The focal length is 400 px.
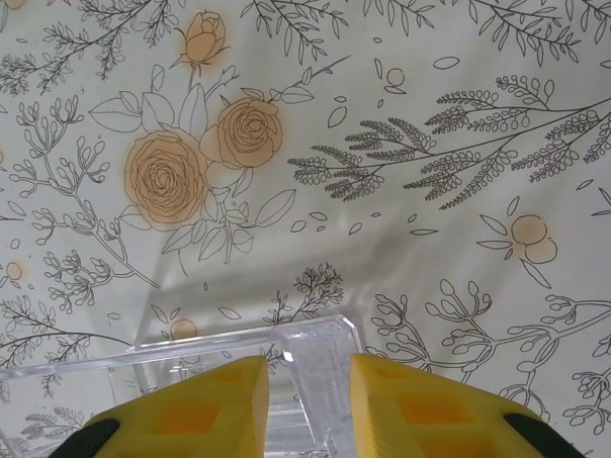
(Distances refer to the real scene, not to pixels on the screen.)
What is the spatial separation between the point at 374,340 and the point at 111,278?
0.117 m

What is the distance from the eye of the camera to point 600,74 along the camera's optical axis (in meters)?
0.118

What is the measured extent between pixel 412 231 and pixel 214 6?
110 mm

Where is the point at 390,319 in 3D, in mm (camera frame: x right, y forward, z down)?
(31, 146, 33)

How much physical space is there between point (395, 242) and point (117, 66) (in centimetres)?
13.1

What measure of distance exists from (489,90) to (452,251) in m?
0.054

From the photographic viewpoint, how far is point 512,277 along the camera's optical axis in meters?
0.133

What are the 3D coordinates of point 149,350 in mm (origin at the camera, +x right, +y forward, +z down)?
(-70, 176, 54)

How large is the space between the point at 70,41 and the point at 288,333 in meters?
0.152

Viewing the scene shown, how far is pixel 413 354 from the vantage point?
146 mm

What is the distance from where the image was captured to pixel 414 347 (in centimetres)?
14.5

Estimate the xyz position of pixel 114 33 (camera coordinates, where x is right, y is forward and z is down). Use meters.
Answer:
(-0.077, 0.157, -0.079)

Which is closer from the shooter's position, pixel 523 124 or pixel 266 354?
pixel 523 124

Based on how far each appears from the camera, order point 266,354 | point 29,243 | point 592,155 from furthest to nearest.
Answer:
point 29,243, point 266,354, point 592,155

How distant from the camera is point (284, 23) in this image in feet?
0.458

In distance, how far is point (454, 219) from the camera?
0.135 metres

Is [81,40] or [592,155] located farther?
[81,40]

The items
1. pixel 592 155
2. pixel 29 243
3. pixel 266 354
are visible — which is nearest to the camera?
pixel 592 155

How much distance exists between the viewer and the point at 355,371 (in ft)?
0.274

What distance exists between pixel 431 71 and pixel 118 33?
123 millimetres

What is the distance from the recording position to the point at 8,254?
7.43 inches

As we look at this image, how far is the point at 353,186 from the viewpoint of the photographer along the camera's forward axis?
0.467 feet

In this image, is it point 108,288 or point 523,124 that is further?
point 108,288
